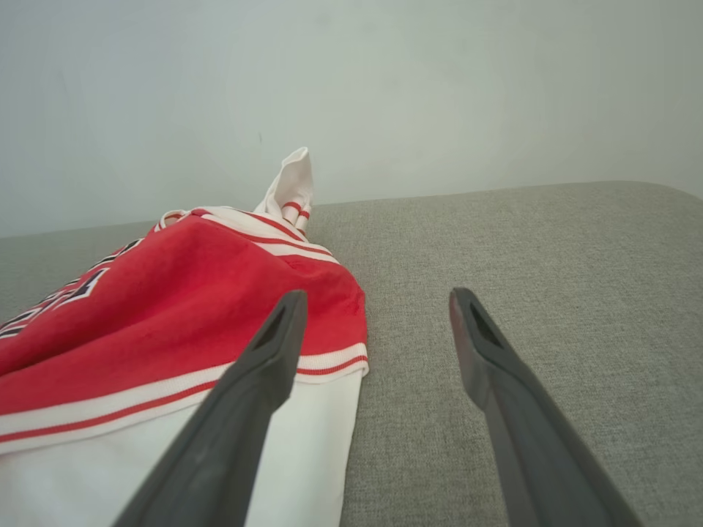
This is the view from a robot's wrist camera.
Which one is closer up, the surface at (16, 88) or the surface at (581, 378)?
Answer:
The surface at (581, 378)
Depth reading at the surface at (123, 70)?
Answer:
44.5 cm
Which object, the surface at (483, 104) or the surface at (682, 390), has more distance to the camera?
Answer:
The surface at (483, 104)
